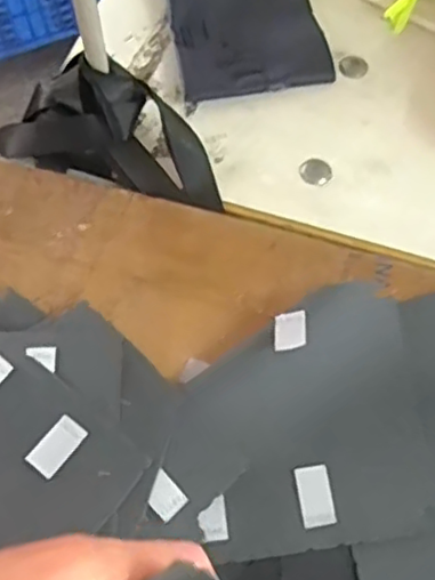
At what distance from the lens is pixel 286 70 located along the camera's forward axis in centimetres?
62.2

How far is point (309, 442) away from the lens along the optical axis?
46.8cm

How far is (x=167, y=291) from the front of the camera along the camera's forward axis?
52.3cm

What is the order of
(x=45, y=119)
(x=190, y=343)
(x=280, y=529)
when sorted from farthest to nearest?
(x=45, y=119)
(x=190, y=343)
(x=280, y=529)

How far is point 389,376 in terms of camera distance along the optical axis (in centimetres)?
48.5

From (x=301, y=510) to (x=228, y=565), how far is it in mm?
56

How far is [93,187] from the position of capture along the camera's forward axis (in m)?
0.58

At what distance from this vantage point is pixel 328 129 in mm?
602

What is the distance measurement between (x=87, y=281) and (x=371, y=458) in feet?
0.78

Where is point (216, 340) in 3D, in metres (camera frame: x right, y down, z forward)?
(-0.001, 0.036, 0.511)

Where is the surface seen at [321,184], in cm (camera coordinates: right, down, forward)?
(8.3, -8.5, 58.3)

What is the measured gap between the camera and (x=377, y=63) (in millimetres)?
637

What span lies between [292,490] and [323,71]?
358 millimetres

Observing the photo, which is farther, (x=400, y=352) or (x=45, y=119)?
(x=45, y=119)

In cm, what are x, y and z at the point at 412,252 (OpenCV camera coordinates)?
(14.9, -2.8, 55.6)

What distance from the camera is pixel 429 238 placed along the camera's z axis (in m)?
0.56

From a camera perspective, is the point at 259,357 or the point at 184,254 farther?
the point at 184,254

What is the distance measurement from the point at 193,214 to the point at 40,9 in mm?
1154

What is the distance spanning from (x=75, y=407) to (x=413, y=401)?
22.2 cm

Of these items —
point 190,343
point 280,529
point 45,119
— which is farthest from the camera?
point 45,119

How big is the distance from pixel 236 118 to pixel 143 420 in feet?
0.91

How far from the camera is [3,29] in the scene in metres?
1.56
